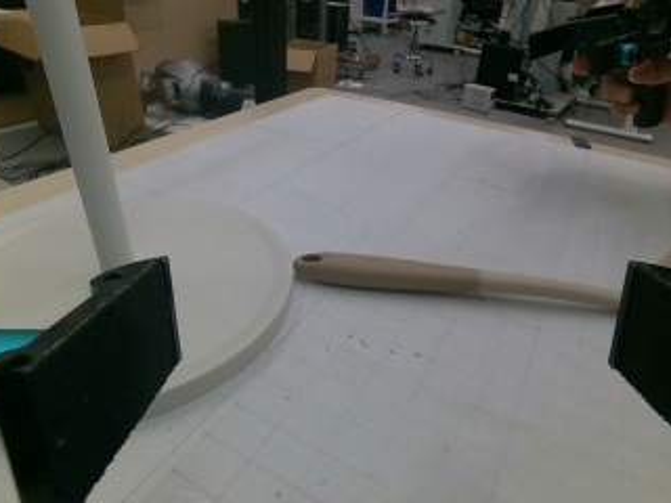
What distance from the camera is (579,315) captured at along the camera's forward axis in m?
0.301

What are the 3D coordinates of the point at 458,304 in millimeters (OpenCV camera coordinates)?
(82, 36, 303)

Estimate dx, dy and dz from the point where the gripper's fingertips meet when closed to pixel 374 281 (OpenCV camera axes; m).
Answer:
(0.013, 0.013, 0.190)

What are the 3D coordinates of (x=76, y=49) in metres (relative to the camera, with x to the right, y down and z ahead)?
(-0.119, -0.093, 0.212)

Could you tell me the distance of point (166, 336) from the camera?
0.089 m

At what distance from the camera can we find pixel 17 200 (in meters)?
0.392

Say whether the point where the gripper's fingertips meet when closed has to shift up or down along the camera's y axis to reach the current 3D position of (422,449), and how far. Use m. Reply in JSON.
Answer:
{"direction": "down", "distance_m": 0.083}

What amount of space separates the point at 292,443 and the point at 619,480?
0.147 meters

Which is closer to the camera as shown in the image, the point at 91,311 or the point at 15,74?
the point at 91,311

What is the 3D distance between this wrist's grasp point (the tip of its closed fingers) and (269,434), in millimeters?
129

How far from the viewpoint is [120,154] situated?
19.76 inches

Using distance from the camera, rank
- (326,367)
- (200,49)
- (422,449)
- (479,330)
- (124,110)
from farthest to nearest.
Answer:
(200,49) > (124,110) > (479,330) > (326,367) > (422,449)

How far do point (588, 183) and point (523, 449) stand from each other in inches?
16.45

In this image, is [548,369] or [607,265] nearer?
[548,369]

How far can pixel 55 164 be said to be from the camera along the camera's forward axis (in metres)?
1.994

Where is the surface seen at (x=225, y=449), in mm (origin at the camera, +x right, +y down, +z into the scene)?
(-48, 87, 200)

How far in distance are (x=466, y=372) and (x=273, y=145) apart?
39.6 cm

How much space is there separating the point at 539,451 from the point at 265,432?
128 millimetres

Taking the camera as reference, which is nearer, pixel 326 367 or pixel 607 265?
pixel 326 367

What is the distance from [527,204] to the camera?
45.8 centimetres

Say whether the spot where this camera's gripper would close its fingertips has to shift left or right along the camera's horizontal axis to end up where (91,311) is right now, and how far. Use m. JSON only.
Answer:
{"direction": "left", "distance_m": 0.050}

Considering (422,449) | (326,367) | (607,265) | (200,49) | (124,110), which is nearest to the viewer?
(422,449)

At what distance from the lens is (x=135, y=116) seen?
220.1 centimetres

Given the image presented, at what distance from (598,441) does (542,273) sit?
0.154 m

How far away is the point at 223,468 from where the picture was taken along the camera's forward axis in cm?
19.2

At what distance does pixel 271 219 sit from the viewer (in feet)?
1.291

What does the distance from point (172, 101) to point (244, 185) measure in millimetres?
2403
